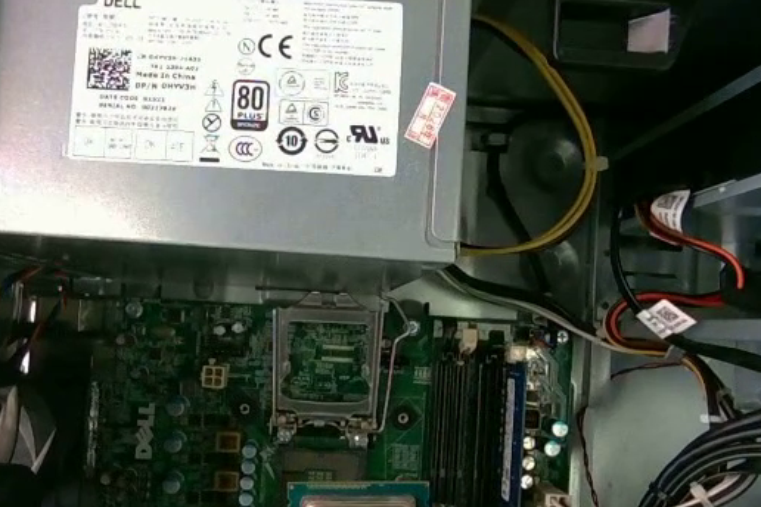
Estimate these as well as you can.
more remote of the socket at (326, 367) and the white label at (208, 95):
the socket
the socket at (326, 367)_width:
2 inches
